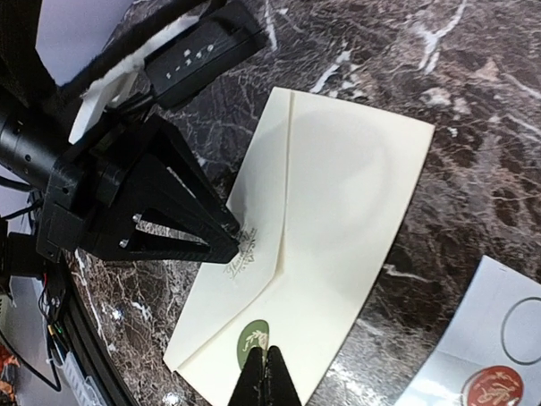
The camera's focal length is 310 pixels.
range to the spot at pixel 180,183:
14.8 cm
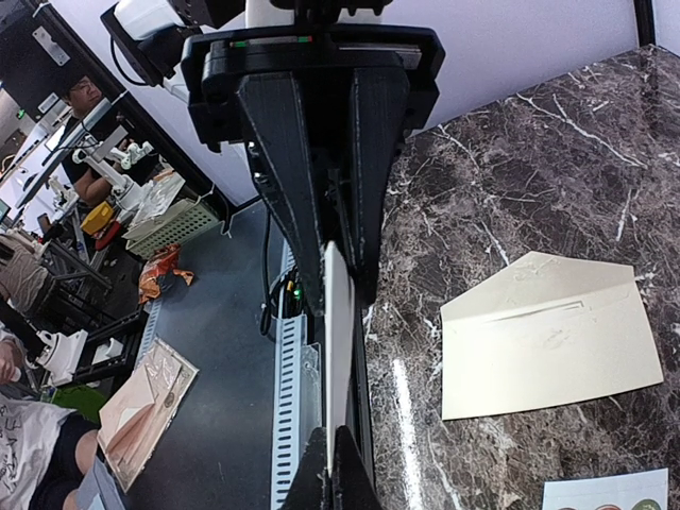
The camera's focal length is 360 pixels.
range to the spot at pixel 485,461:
27.1 cm
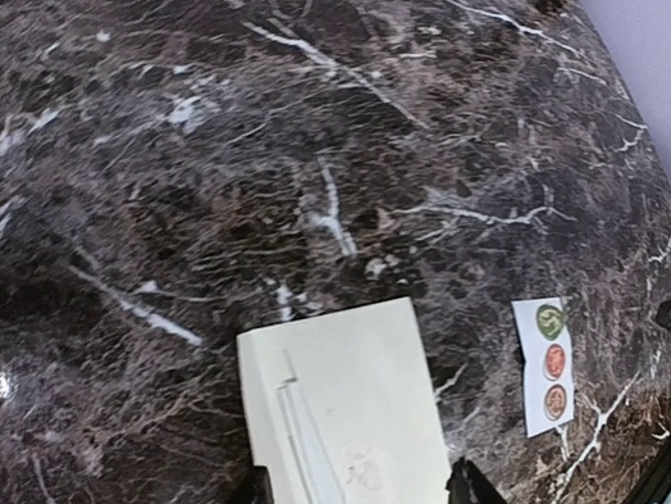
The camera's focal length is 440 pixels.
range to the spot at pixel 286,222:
27.1 cm
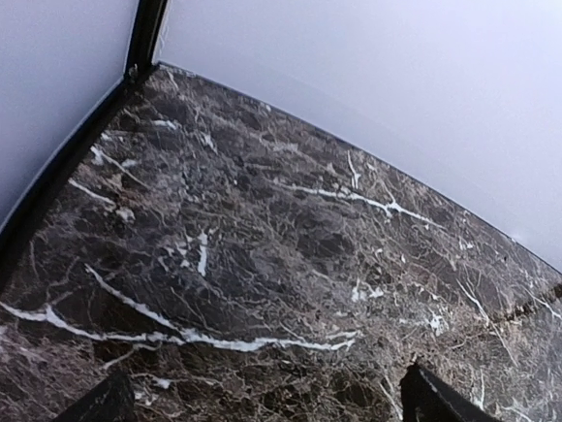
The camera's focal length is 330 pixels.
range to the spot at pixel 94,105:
33.8 cm
